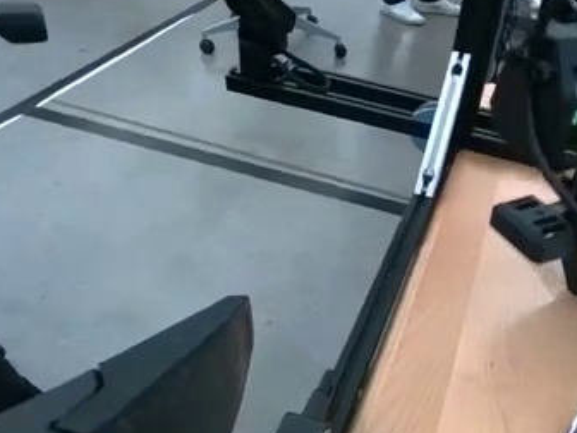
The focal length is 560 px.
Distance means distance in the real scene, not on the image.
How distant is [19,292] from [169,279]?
14.67 inches

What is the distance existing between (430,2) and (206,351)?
10.883 ft

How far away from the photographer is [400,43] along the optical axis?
2.857 m

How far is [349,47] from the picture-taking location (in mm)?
2797

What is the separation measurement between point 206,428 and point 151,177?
195.5 centimetres

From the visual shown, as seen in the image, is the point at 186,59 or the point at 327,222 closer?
the point at 327,222

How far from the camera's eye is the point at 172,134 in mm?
2197

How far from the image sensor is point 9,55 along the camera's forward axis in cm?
266.2

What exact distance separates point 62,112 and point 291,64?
184.8 cm

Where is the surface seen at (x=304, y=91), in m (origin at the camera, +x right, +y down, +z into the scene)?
(0.021, -0.145, 0.660)

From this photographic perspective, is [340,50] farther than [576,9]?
Yes

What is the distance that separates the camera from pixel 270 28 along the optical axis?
0.638 metres

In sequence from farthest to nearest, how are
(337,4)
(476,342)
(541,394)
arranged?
(337,4), (476,342), (541,394)

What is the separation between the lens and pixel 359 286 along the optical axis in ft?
5.242

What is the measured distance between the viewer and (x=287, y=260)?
1.681m

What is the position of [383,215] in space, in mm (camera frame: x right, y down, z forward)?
(320, -3, 1837)

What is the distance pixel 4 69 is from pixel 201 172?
1.126 meters

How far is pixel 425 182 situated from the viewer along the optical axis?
0.535 meters

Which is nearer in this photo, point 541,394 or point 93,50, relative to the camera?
point 541,394

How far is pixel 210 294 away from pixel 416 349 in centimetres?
122.5

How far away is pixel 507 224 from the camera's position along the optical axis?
1.189 feet

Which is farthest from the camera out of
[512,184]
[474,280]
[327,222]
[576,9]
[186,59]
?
[186,59]

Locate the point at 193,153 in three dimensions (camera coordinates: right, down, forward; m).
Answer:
(-0.330, -0.224, 2.099)
